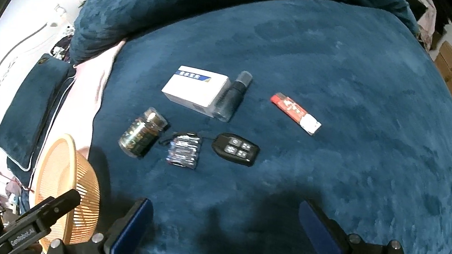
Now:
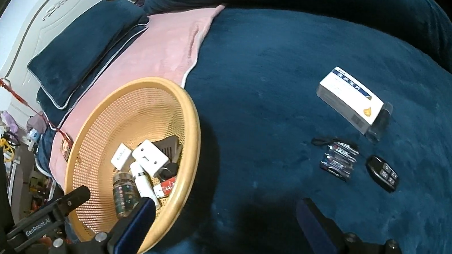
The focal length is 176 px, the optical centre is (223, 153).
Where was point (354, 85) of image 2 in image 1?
[194, 75]
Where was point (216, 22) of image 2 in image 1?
[117, 60]
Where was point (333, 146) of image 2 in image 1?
[173, 141]
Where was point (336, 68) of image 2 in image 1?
[180, 68]
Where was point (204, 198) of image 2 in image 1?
[106, 210]
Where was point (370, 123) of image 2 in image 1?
[207, 105]
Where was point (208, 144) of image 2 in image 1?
[104, 170]
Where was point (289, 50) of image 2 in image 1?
[158, 67]
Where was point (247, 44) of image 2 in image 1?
[130, 75]
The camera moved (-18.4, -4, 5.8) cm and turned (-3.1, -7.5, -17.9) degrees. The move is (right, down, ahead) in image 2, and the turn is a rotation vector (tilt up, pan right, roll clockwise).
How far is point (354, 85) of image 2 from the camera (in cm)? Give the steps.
In image 1: (194, 75)
Lens distortion: too large to triangulate
Depth ≈ 21.0 cm
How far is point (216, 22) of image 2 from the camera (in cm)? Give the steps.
In image 1: (117, 60)
Lens distortion: too large to triangulate
Depth ≈ 46.2 cm
